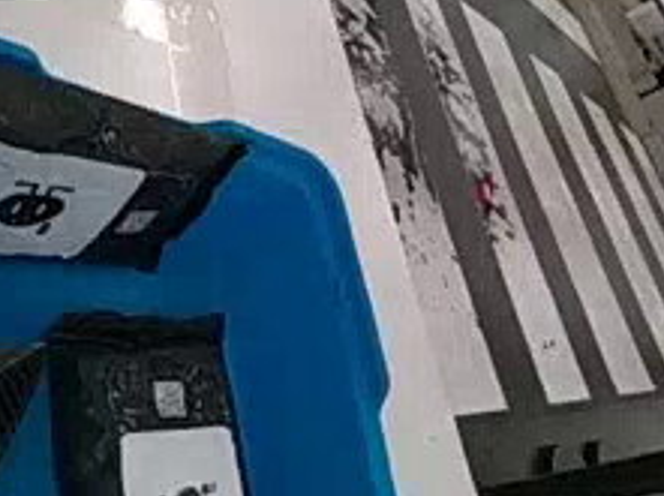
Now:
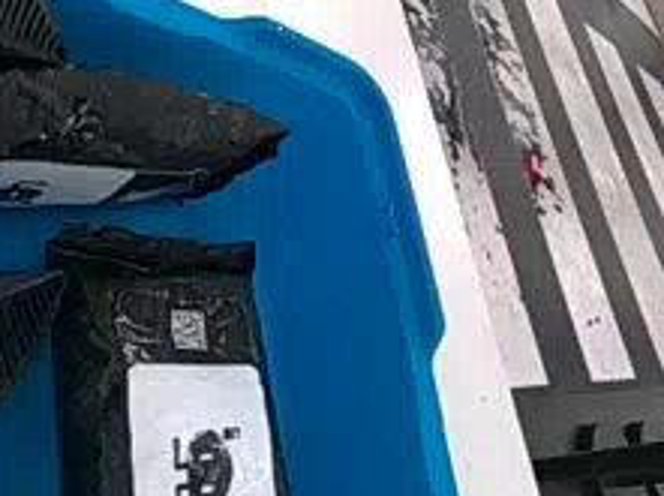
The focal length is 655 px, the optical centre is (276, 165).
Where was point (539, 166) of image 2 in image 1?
[491, 195]
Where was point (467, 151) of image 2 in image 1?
[421, 182]
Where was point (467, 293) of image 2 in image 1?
[415, 340]
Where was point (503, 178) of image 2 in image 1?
[456, 208]
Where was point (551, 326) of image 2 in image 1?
[508, 351]
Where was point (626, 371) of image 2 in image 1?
[582, 392]
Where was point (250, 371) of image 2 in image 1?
[224, 431]
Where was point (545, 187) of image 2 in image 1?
[497, 215]
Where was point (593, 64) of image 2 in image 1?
[539, 94]
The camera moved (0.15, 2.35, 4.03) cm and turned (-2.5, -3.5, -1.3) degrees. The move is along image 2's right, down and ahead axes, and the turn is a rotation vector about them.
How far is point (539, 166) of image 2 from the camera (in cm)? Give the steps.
Match in image 1: (491, 195)
Lens distortion: small
With the camera's turn undone = (491, 195) rotated by (2.5, 3.5, 1.3) degrees = (536, 172)
Disparity in y = 172 - 166 = 6 px, too small to triangulate
Estimated depth: about 265.4 cm
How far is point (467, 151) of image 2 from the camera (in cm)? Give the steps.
Match in image 1: (421, 182)
Lens distortion: small
With the camera's turn undone = (421, 182) rotated by (2.5, 3.5, 1.3) degrees = (463, 157)
Disparity in y = 157 - 151 = 6 px, too small to triangulate
Estimated depth: about 226.3 cm
